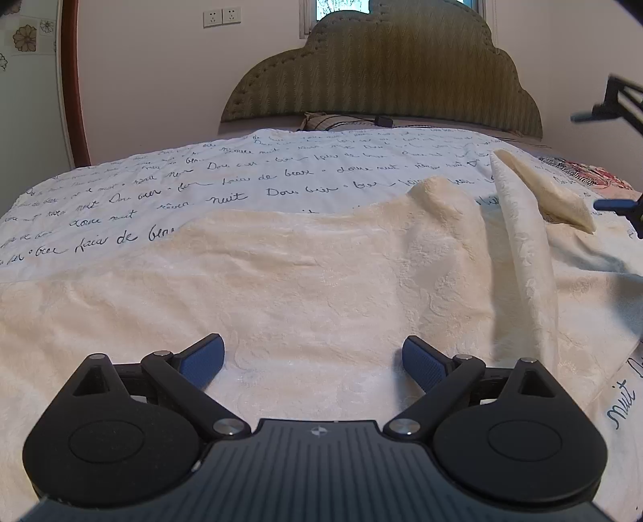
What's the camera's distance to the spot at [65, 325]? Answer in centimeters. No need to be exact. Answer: 15 centimeters.
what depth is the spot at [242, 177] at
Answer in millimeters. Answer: 369 millimeters.
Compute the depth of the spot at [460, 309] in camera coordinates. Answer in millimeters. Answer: 167 millimeters.
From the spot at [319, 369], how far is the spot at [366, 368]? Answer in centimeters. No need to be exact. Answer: 2 centimeters.
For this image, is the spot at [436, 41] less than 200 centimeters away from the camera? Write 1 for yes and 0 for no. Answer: 1
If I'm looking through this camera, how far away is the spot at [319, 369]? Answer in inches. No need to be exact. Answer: 6 inches.
